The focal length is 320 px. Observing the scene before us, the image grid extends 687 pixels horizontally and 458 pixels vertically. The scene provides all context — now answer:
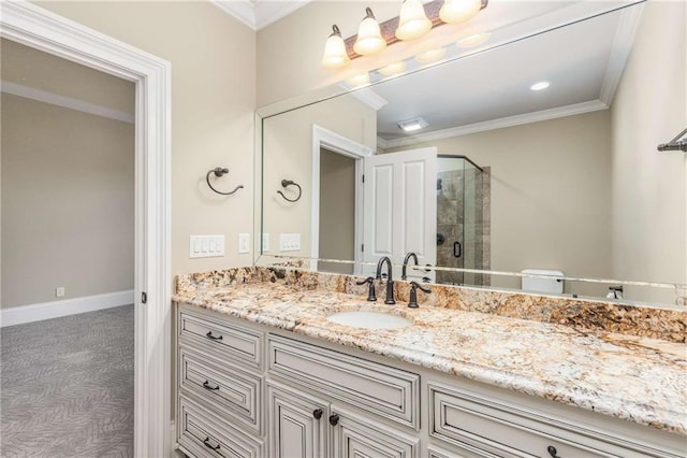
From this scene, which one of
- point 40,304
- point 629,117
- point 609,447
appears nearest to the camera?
point 609,447

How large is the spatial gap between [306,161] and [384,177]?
0.58 metres

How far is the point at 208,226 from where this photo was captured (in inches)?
71.9

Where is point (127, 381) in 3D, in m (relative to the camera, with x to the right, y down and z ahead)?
(-1.70, 1.19, 2.50)

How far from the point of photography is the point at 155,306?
5.20 feet

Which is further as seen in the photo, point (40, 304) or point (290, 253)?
point (40, 304)

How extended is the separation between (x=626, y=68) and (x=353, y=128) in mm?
1152

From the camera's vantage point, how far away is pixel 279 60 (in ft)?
6.54

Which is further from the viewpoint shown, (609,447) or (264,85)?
(264,85)

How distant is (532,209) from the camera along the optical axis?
1257 millimetres

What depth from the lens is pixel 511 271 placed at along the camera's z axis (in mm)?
1298

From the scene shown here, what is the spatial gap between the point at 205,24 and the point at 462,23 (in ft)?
4.61

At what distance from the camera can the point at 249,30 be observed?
207 cm

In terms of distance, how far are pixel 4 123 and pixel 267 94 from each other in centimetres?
391

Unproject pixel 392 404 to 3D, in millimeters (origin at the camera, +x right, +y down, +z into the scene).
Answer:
(138, 497, 901)

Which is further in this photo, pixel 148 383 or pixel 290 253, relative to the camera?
pixel 290 253

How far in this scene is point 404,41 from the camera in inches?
59.3

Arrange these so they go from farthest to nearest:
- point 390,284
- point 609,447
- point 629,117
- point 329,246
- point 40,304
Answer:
point 40,304 → point 329,246 → point 390,284 → point 629,117 → point 609,447

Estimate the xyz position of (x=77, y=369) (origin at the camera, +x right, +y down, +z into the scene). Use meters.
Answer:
(-2.23, 1.17, 2.67)

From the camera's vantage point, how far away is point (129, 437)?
1.85 meters

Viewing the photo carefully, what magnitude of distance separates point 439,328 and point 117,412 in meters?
2.23

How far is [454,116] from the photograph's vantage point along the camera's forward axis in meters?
1.46

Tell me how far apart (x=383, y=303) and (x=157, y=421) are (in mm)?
1283
